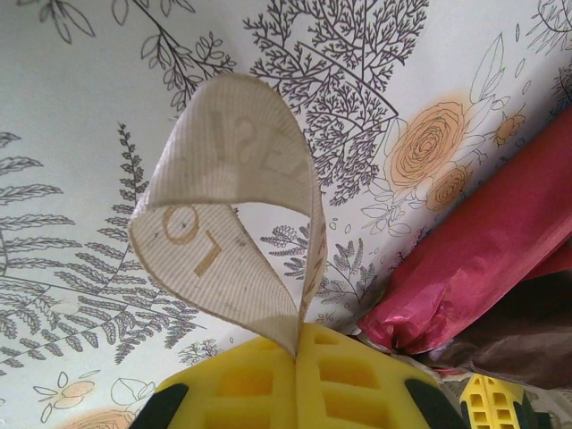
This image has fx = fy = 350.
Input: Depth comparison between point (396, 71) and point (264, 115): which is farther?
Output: Seen from the camera, of point (396, 71) and point (264, 115) the further one is point (396, 71).
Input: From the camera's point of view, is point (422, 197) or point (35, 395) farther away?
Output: Of point (35, 395) and point (422, 197), the one with the larger depth is point (422, 197).
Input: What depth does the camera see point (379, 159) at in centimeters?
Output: In this image, the depth of point (379, 159) is roughly 13.1 centimeters.
